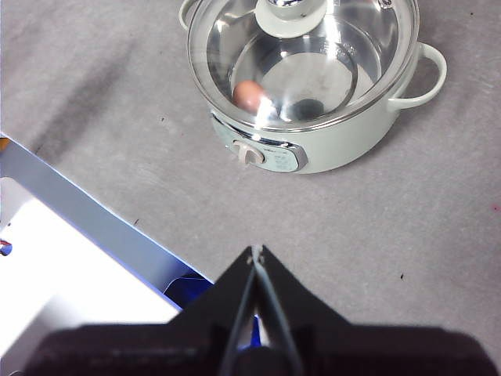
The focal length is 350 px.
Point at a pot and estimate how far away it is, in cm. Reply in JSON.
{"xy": [337, 141], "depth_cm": 36.4}
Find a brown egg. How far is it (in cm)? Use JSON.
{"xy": [249, 94], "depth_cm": 46.4}
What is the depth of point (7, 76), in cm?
62.4
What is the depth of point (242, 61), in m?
0.48
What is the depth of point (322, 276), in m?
0.42
